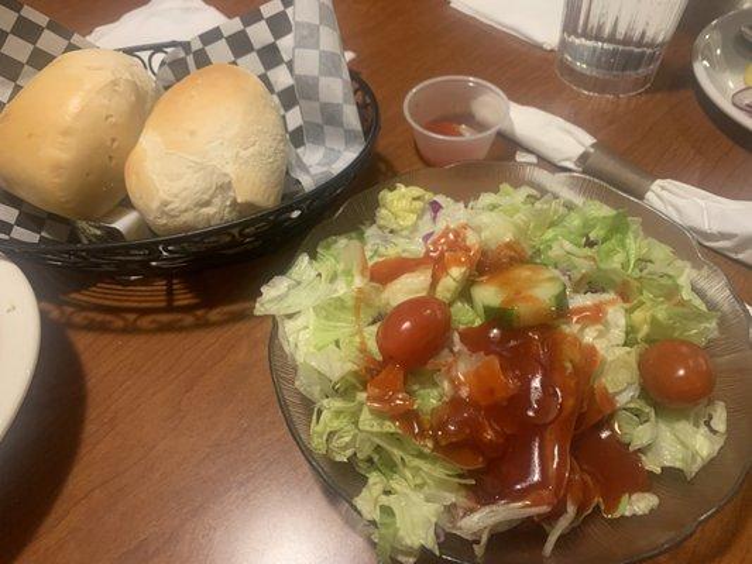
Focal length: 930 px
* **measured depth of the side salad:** 0.374 m
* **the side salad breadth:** 0.198 m
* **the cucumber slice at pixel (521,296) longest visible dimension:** 0.040 m
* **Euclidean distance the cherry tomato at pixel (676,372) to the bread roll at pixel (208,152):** 0.230 m
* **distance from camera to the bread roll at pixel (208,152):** 0.435 m
